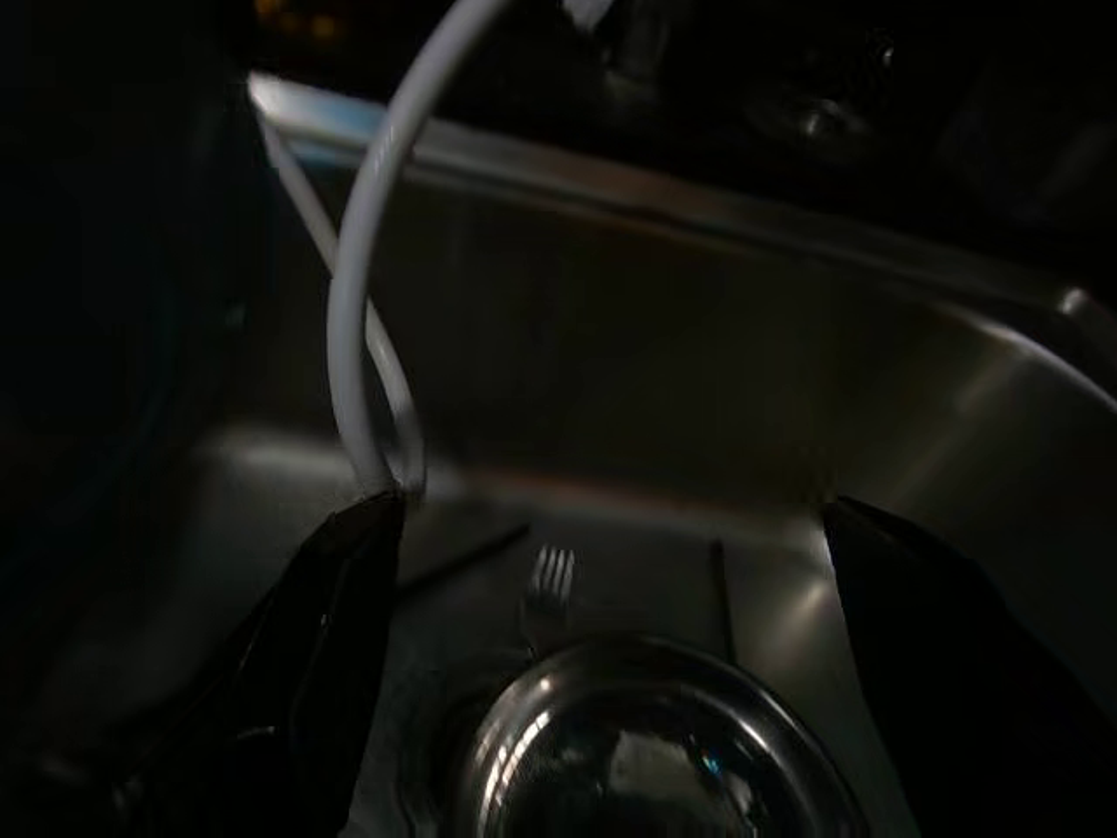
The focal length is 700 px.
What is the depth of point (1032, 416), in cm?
33.6
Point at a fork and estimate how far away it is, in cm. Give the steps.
Pixel: (545, 601)
Edges: (523, 597), (567, 604)
Span in pixels = √((567 - 523)² + (604 - 597)²) = 45 px
Actual span ≈ 2.7 cm
Distance from the camera = focal length × actual span / span in pixels = 700 × 2.7 / 45 = 42.0 cm
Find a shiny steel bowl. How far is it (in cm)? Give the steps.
Pixel: (630, 734)
Edges: (475, 738), (810, 736)
Span in pixels = √((810 - 475)² + (738 - 736)²) = 335 px
Actual span ≈ 15.8 cm
Distance from the camera = focal length × actual span / span in pixels = 700 × 15.8 / 335 = 33.0 cm
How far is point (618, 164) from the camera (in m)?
0.340
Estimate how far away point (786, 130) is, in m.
0.367
